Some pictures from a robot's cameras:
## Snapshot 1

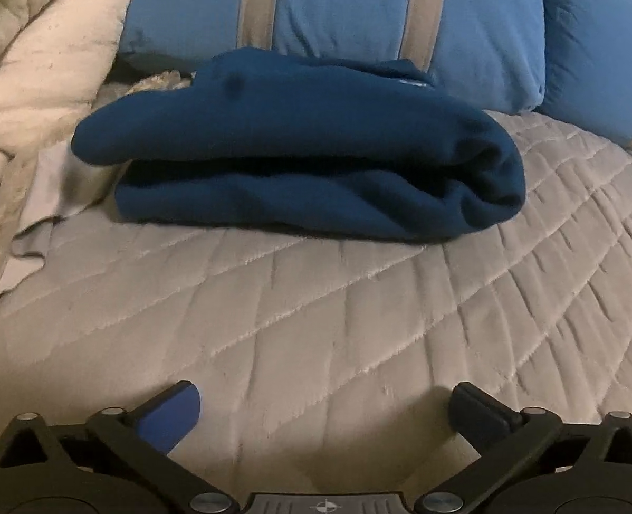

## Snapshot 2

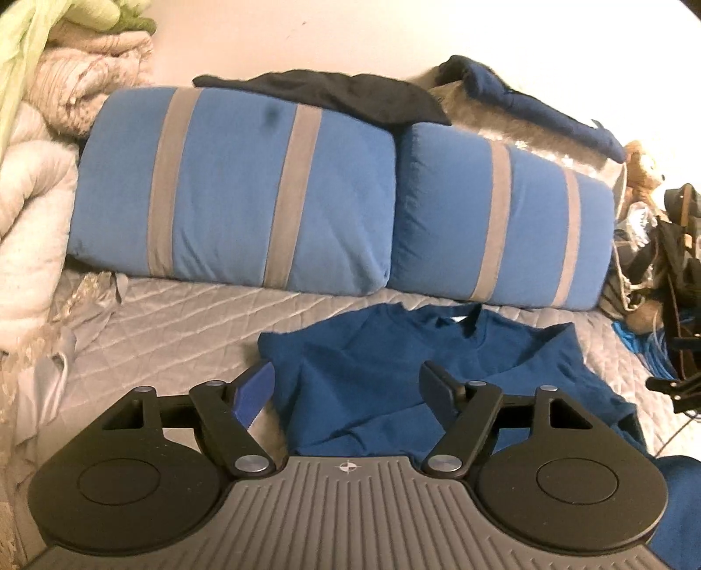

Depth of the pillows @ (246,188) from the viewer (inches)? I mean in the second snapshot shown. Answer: around 17.7 in
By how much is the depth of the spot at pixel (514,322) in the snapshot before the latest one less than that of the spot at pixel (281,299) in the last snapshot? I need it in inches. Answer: 13.6 in
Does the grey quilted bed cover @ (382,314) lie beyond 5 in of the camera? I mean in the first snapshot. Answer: yes
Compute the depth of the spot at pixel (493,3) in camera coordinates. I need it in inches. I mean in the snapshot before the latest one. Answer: around 15.2 in
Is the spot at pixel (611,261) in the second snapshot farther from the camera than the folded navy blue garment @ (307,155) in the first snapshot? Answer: yes
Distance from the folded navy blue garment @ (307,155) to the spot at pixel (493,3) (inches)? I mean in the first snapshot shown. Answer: around 16.1 in
